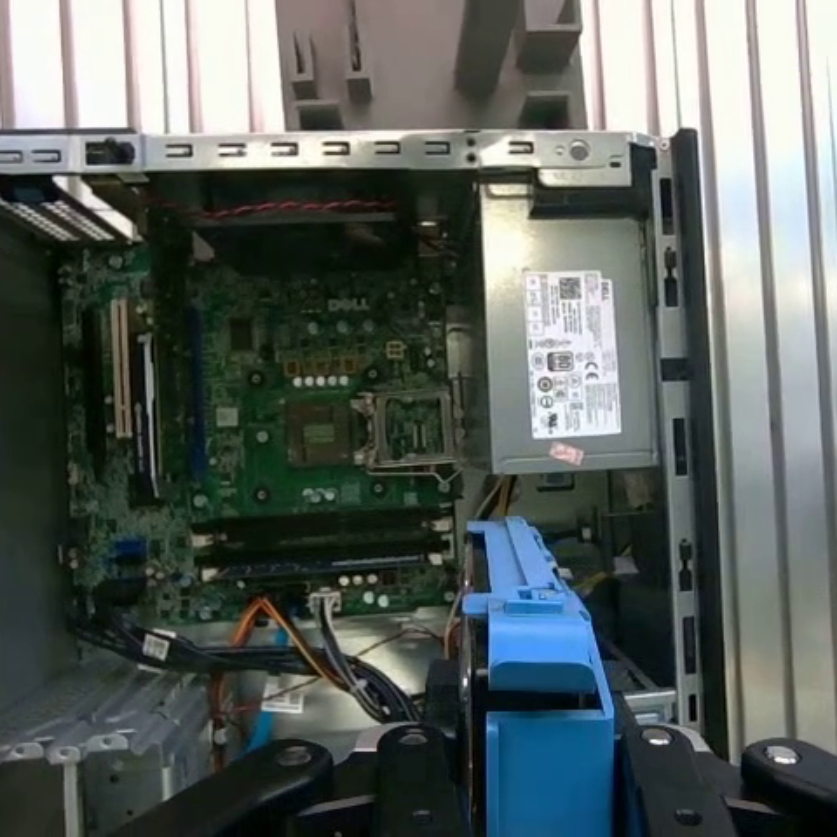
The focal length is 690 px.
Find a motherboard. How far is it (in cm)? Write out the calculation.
Position in the image: (307, 421)
Edge pixels: (68, 436), (457, 430)
Apparent span = √((457 - 68)² + (436 - 430)²) = 389 px
True span ≈ 24.5 cm
Distance from the camera = focal length · true span / apparent span = 690 · 24.5 / 389 = 43.5 cm
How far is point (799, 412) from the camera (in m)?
0.506
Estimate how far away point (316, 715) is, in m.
0.465
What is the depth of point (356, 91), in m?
0.457
